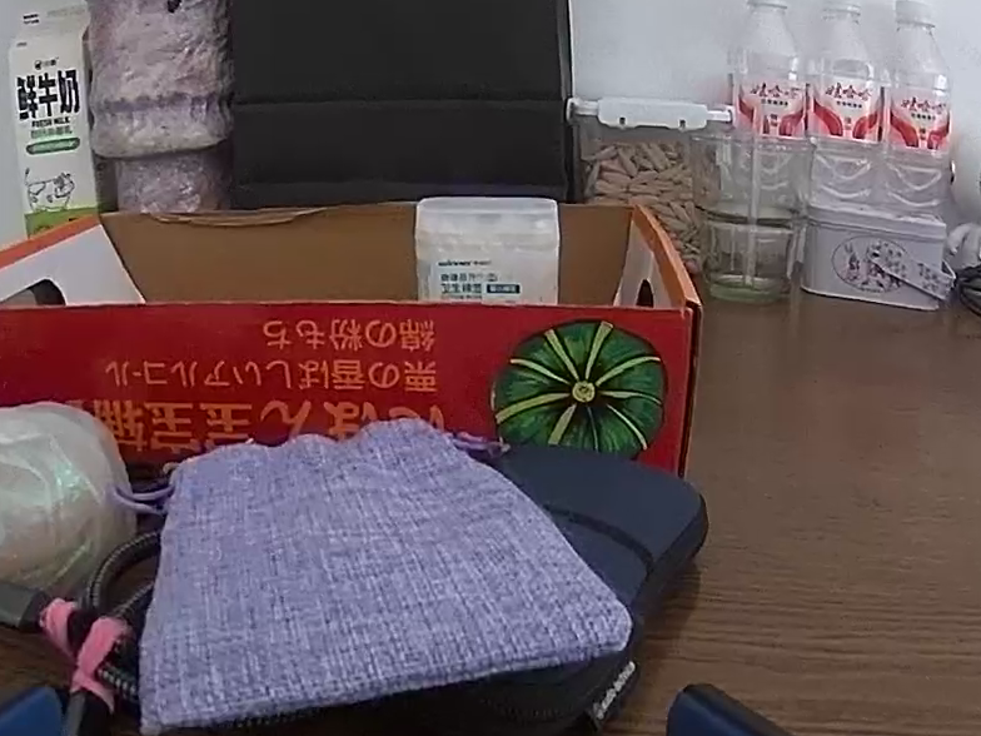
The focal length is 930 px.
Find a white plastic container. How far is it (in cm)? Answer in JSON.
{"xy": [493, 252], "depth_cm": 40.3}
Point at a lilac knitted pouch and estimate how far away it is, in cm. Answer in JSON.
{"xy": [319, 573], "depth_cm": 20.0}
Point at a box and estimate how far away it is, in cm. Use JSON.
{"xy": [243, 326], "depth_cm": 31.4}
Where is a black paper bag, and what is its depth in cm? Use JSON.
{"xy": [403, 54], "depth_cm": 62.4}
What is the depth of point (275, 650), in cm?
17.7
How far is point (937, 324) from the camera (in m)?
0.518
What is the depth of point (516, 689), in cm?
18.5
